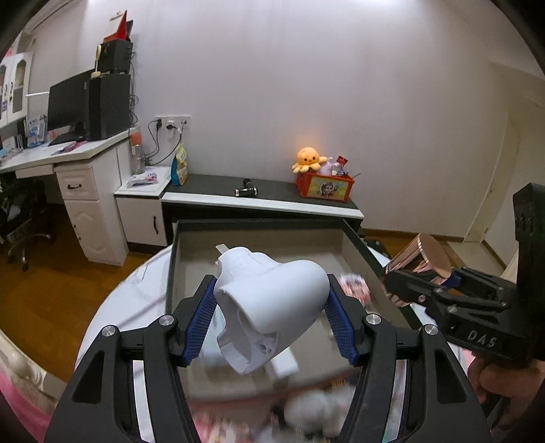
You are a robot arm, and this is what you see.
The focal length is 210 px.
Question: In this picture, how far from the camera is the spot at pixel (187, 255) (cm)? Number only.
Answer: 29.2

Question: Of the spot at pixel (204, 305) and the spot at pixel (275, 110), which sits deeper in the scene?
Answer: spot at pixel (275, 110)

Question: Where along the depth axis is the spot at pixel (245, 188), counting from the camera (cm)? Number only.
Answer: 116.3

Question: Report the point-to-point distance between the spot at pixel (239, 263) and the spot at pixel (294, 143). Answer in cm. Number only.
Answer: 129.0

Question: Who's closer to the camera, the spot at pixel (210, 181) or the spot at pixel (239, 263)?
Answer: spot at pixel (239, 263)

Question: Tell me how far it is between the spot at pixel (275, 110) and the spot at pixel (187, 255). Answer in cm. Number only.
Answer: 112.6

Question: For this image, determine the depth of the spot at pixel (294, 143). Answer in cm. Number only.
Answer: 126.1

